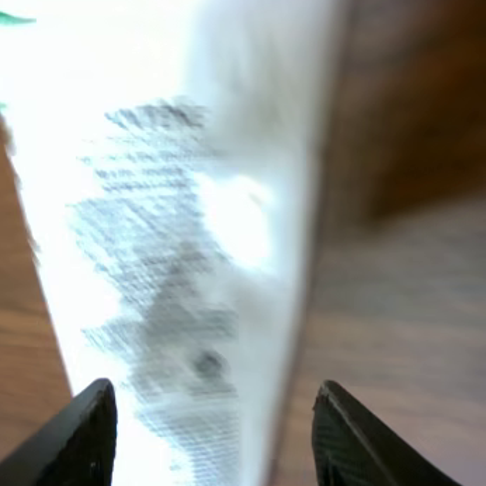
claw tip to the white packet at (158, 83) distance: 0.077 m
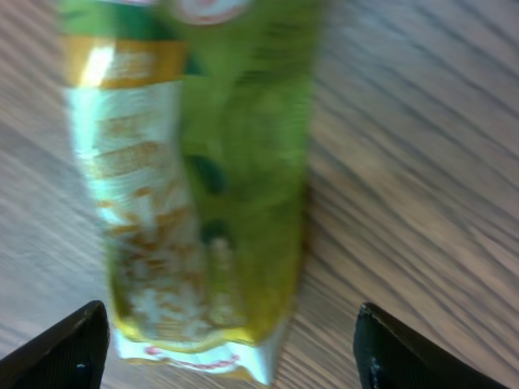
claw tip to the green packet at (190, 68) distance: 0.073 m
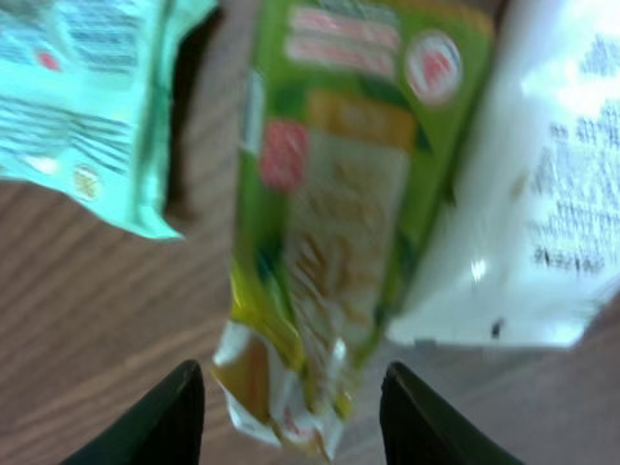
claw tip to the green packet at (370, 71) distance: 0.073 m
